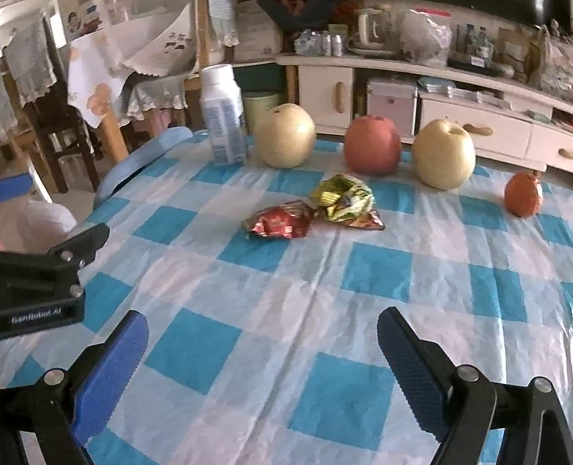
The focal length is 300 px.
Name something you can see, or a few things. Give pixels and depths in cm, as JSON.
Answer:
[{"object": "small orange fruit", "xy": [523, 195], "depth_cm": 25.7}, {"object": "blue-and-white checked tablecloth", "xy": [312, 298], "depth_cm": 22.1}, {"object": "red apple", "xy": [373, 145], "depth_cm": 31.7}, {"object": "cluttered TV cabinet", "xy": [483, 123], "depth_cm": 103.1}, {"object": "white plastic bottle", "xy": [222, 123], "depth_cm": 35.3}, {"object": "red wrapper", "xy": [278, 220], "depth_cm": 25.9}]

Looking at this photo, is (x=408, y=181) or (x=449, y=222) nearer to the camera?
(x=449, y=222)

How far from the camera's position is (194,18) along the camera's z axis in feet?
3.243

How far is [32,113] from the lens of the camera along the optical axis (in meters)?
1.035

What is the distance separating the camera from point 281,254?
0.851 ft

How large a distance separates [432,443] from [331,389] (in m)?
0.075

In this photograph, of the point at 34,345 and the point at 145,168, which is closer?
the point at 34,345

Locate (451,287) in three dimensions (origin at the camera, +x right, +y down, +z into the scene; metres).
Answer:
(0.135, 0.044, 0.216)

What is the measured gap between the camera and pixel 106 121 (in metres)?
1.114

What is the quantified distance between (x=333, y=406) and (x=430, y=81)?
1.334 meters

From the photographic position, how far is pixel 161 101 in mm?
1261

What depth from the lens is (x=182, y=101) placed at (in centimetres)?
124.6

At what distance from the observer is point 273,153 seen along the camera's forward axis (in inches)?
13.86

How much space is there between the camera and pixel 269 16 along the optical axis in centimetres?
117.6

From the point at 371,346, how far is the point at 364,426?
5.6 cm

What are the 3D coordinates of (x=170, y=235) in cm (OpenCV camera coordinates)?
(-11.8, 0.3, 28.9)

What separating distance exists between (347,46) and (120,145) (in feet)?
3.729

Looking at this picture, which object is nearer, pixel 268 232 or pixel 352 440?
pixel 352 440
